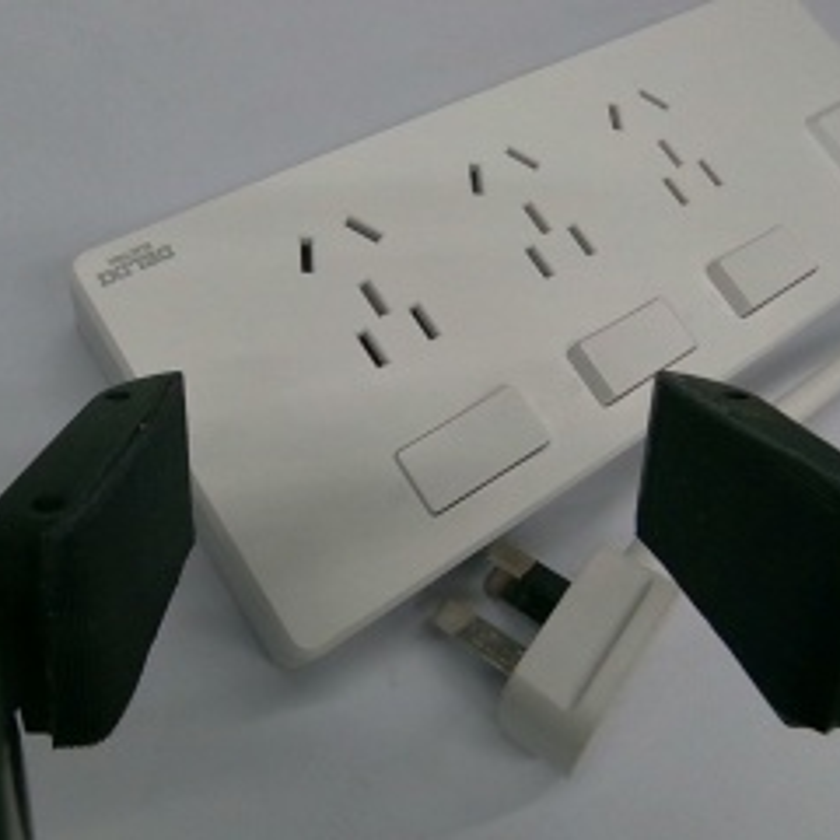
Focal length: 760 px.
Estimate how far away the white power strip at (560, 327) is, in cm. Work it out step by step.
Physical size ≈ 8.5 cm
Endpoints: (451, 104), (620, 449)
Size in pixels = √((620 - 451)² + (449 - 104)²) = 384 px
Distance from the camera = focal length · physical size / size in pixels = 760 · 8.5 / 384 = 16.8 cm
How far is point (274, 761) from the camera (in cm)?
14.0
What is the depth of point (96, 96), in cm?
18.0
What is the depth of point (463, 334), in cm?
15.1
